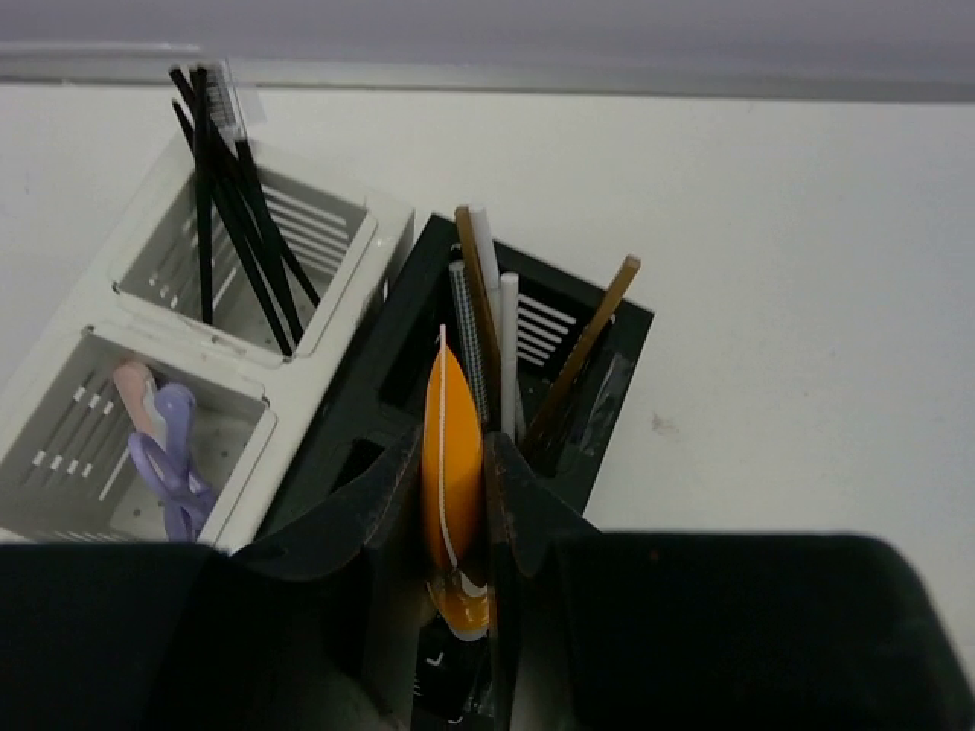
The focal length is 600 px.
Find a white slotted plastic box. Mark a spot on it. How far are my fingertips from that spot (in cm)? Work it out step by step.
Where the fingertips would meet: at (459, 442), depth ≈ 14.9 cm
White slotted plastic box: at (72, 486), depth ≈ 25.0 cm
Forward = object depth - fingertip depth = 25.0 - 14.9 = 10.1 cm
Right of the fingertips ≈ -16.8 cm
Down from the fingertips ≈ 3.1 cm
Distance = √(forward² + right² + down²) = √(10.1² + (-16.8)² + 3.1²) = 19.8 cm
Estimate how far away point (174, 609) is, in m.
0.032
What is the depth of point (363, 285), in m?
0.243
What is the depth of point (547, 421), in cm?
28.8
